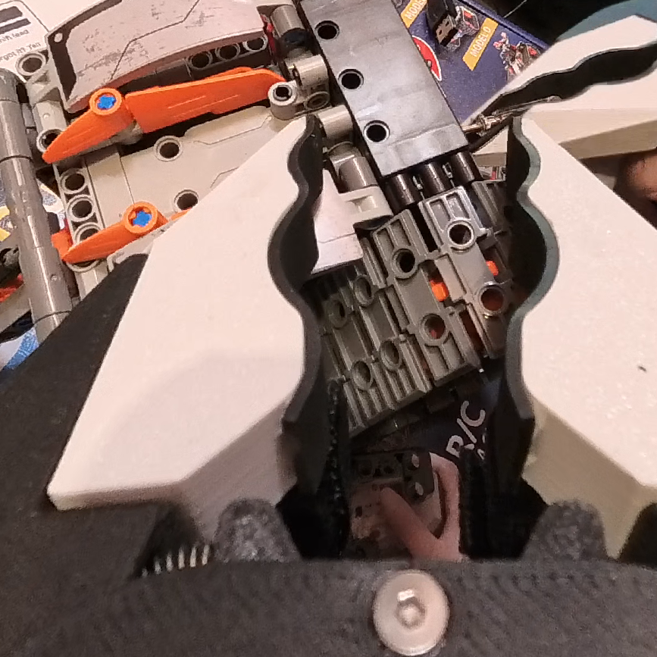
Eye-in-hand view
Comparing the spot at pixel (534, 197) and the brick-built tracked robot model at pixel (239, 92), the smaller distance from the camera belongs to the spot at pixel (534, 197).
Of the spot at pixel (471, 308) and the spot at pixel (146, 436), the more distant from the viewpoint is the spot at pixel (471, 308).
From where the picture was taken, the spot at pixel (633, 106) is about 0.18 m away.
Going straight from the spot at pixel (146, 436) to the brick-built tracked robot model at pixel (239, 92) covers 0.10 m.
